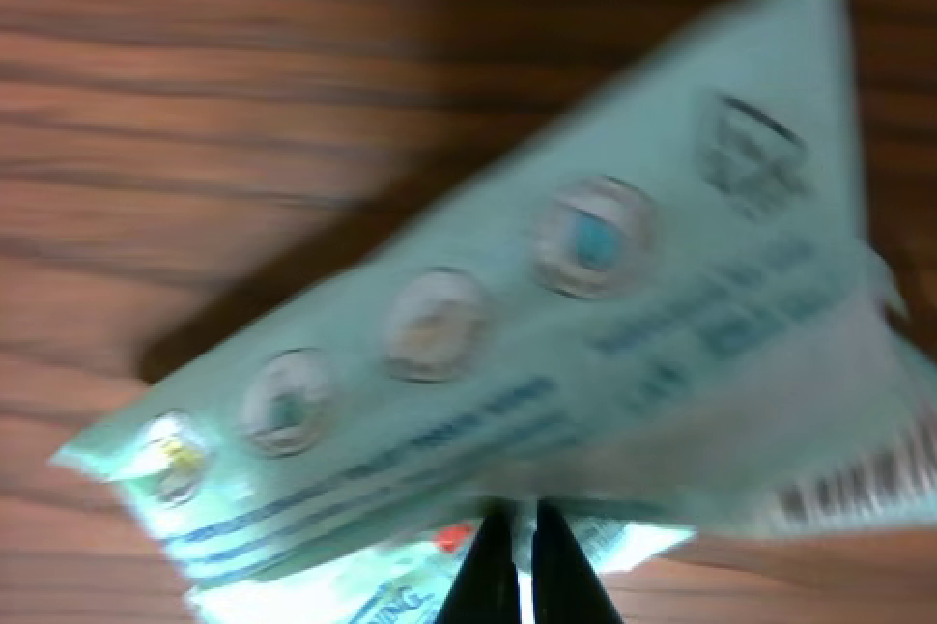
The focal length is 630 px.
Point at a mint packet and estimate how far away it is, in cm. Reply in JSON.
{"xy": [553, 358], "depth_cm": 9.6}
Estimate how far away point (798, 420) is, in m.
0.10
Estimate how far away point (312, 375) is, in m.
0.10
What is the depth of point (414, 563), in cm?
10.6
